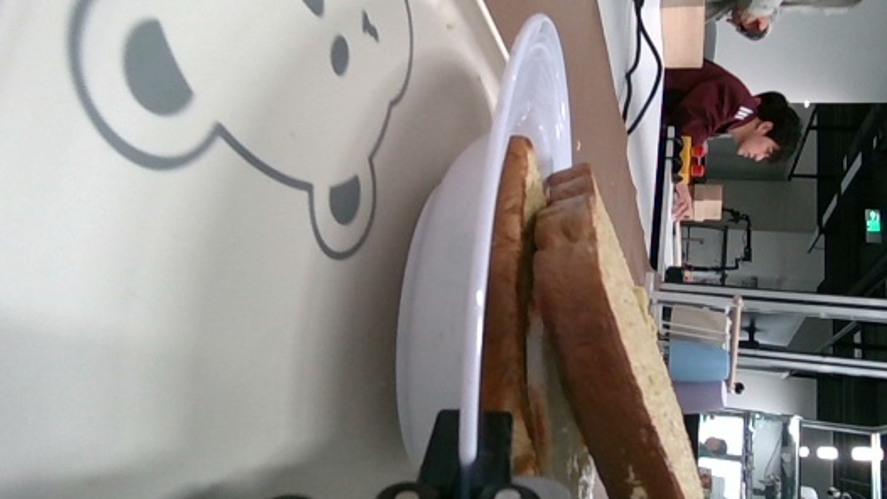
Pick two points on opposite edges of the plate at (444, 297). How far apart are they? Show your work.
Real size ≈ 14.3 cm
Opposite edges: (408, 456), (551, 20)
Size in pixels = √((551 − 408)² + (456 − 20)²) = 459 px
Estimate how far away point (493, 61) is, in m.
0.285
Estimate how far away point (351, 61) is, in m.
0.182
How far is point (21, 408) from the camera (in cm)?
9.6
